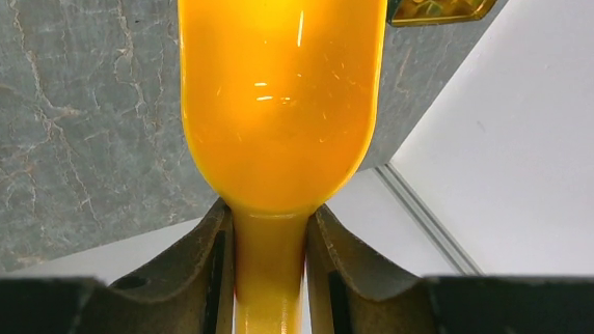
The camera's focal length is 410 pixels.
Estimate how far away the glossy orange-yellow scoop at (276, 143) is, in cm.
11.9
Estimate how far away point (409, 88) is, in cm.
63.9
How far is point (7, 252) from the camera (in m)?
0.442
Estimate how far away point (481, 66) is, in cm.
67.4
